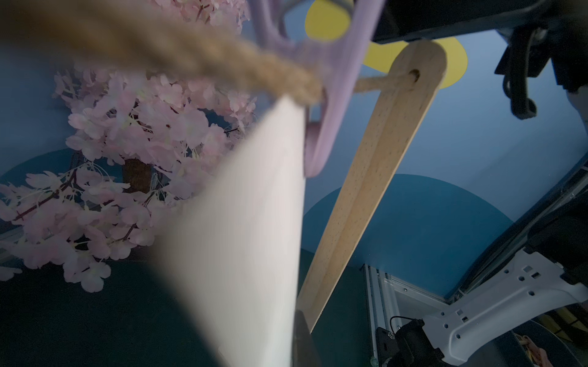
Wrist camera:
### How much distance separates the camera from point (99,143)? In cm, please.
Approx. 28.6 cm.

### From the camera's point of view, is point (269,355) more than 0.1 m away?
No.

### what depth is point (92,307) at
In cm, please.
Approx. 35.9 cm.

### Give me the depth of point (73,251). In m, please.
Approx. 0.219 m.

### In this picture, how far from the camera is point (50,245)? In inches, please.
Approx. 8.4 in.

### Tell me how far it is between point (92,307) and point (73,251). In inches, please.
Approx. 8.7 in.

